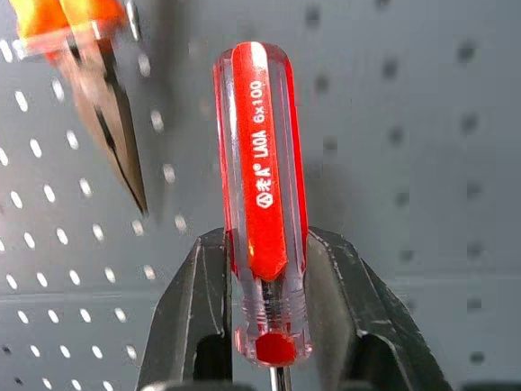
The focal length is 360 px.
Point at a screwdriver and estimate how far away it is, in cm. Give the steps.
Location: (257, 125)
Opposite edges: (225, 226), (306, 219)
Apparent span = √((306 − 225)² + (226 − 219)²) = 81 px
Physical span ≈ 2.4 cm
Depth = focal length × physical span / apparent span = 360 × 2.4 / 81 = 10.7 cm
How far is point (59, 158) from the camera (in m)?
0.20
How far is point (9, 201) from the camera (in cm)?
22.0
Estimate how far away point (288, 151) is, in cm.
9.9
